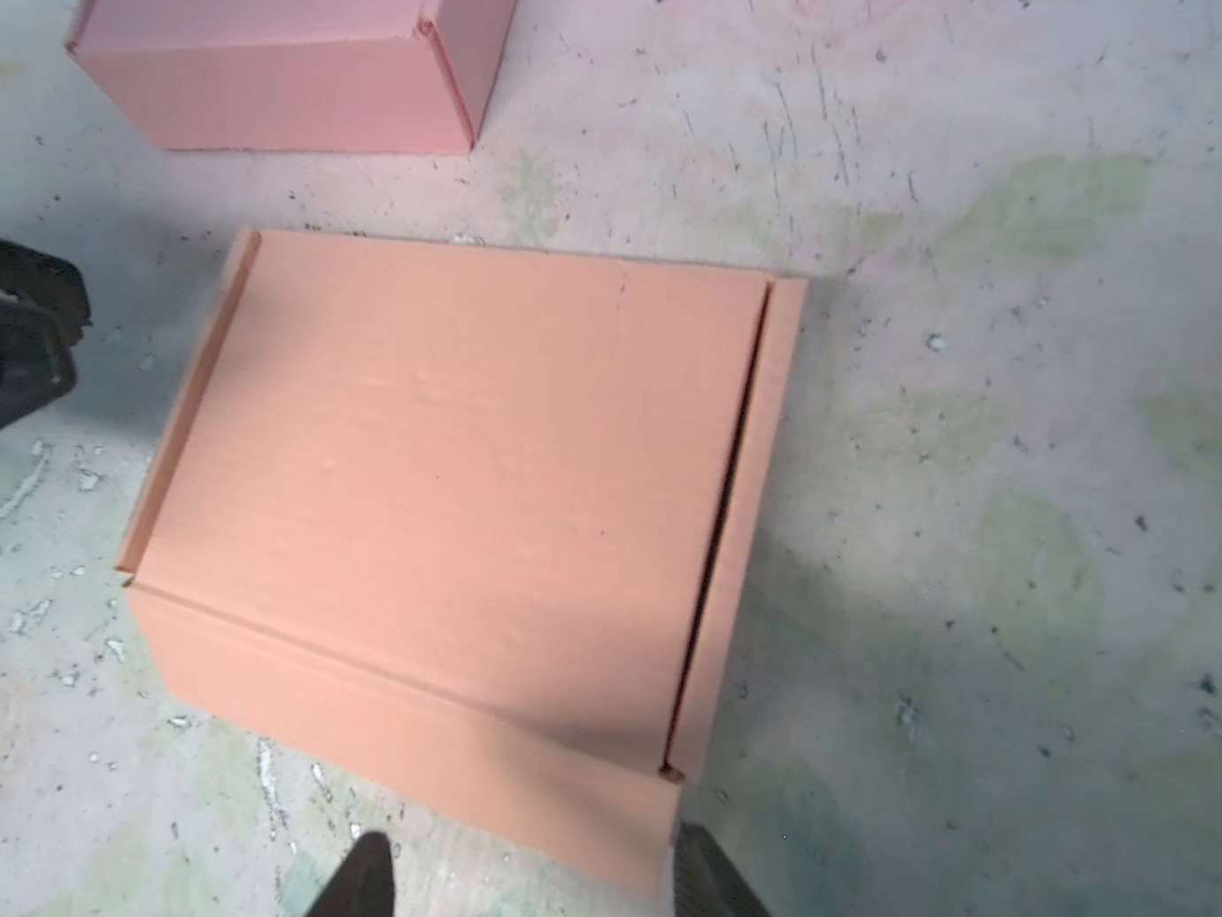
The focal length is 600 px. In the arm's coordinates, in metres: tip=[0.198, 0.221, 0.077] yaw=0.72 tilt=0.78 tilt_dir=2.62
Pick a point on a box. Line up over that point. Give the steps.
Box: pixel (436, 550)
Spot straight below the gripper: (570, 816)
Error right in the image ~ -0.025 m
Error up in the image ~ 0.053 m
Image right, in the arm's axes = (cos(yaw), sin(yaw)) = (cos(0.72), sin(0.72)) = (0.752, 0.659)
Image up, in the arm's axes = (-sin(yaw), cos(yaw)) = (-0.659, 0.752)
Move = error right * image right + error up * image up = -0.025 * (0.752, 0.659) + 0.053 * (-0.659, 0.752) = (-0.054, 0.023) m
Target = tip + move = (0.198, 0.221) + (-0.054, 0.023) = (0.144, 0.244) m
Distance to move = sqrt((-0.054)**2 + 0.023**2) = 0.059 m
Lined up already (within 0.02 m)? 0.059 >= 0.02, so no
